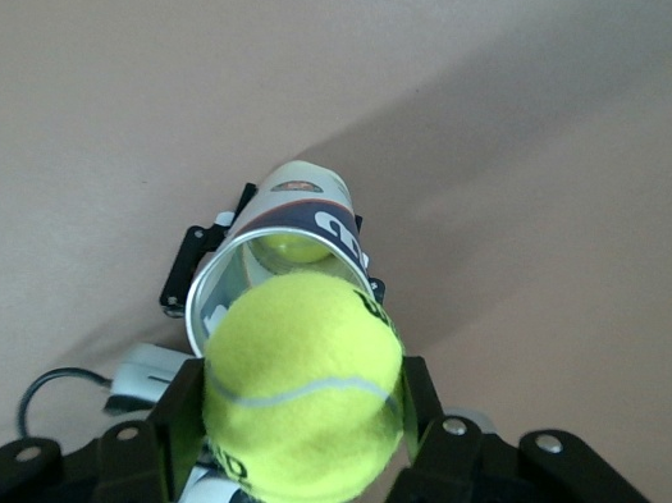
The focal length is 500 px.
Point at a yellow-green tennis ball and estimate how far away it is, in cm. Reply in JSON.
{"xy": [304, 397], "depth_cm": 12.3}
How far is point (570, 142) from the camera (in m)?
0.390
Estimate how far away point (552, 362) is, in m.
0.430
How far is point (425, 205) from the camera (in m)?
0.398
